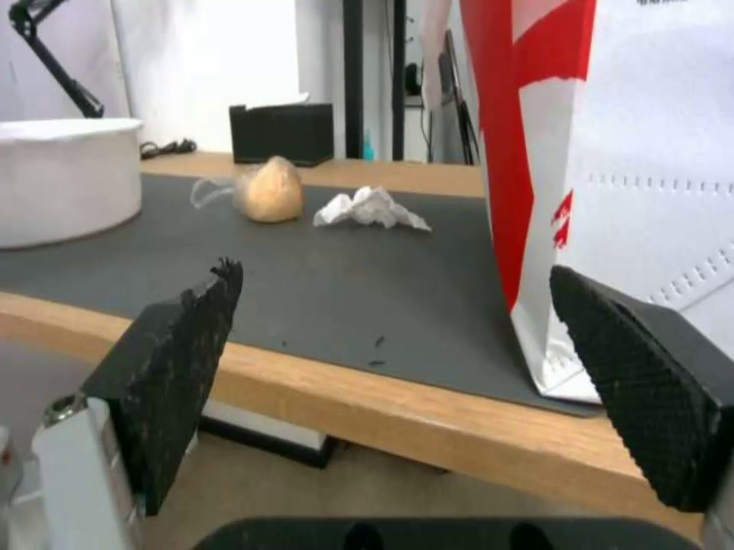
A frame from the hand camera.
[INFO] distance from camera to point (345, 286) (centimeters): 33.9
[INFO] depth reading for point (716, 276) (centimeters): 17.2
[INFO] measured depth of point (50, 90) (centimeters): 105.8
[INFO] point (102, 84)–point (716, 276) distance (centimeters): 135.0
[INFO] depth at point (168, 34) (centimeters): 100.4
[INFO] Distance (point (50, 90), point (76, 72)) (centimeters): 8.4
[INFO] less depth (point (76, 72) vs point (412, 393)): point (412, 393)
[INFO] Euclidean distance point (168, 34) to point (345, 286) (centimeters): 97.6
